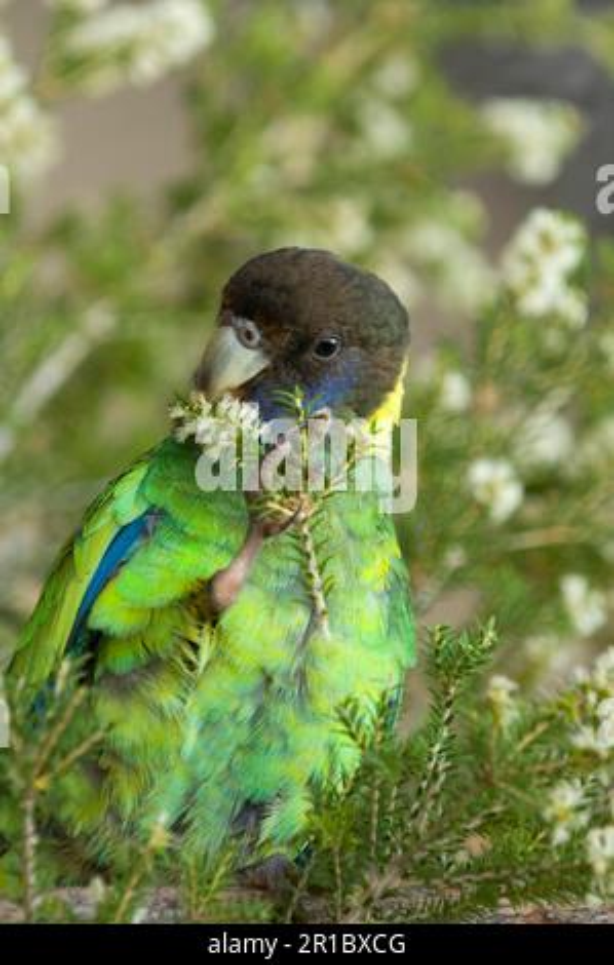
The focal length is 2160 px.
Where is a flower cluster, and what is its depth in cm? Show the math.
Location: (547, 267)
Edge pixels: (539, 208), (553, 317)
Apparent size = sqrt((553 - 539)^2 + (317 - 208)^2) = 110 px
Actual size ≈ 2.6 cm
Depth = focal length * actual size / apparent size = 2160 * 2.6 / 110 = 51.1 cm
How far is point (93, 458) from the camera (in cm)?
65.9
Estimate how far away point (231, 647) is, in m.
0.44
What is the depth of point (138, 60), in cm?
56.9
